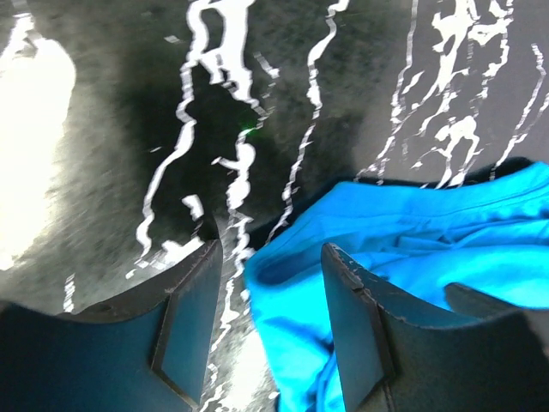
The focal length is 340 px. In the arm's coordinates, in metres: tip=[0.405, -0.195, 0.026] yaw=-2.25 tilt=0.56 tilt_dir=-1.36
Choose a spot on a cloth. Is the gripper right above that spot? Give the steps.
Cloth: at (479, 236)
Where the gripper would land: (262, 239)
Offset right in the image: about 0.135 m
Offset up in the image: about -0.019 m
Image right, in the arm's axes = (cos(yaw), sin(yaw)) = (cos(-2.25), sin(-2.25)) = (-0.628, -0.778)
Image up, in the arm's axes = (-sin(yaw), cos(yaw)) = (0.778, -0.628)
Move = offset right * image right + offset up * image up = 0.135 * (-0.628, -0.778) + (-0.019) * (0.778, -0.628) = (-0.100, -0.093) m
Target = tip + move = (0.405, -0.195) + (-0.100, -0.093) = (0.305, -0.288) m
Distance to move = sqrt((-0.100)^2 + (-0.093)^2) = 0.137 m
Lined up (within 0.02 m)? 0.137 >= 0.02, so no
